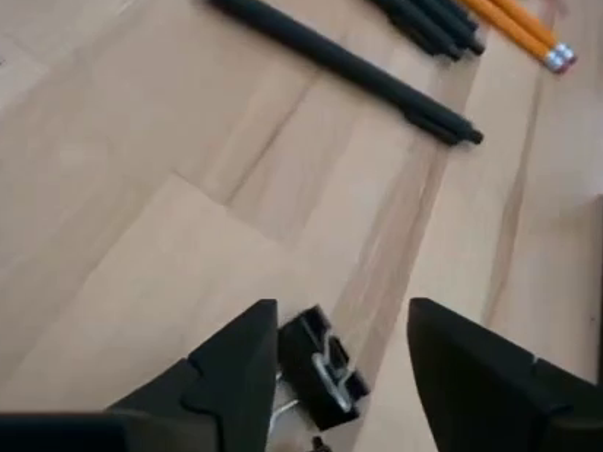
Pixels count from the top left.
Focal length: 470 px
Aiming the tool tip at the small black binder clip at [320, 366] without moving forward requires 3 millimetres left and 29 millimetres down.
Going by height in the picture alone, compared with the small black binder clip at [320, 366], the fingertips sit higher.
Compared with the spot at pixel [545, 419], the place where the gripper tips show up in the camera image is higher.
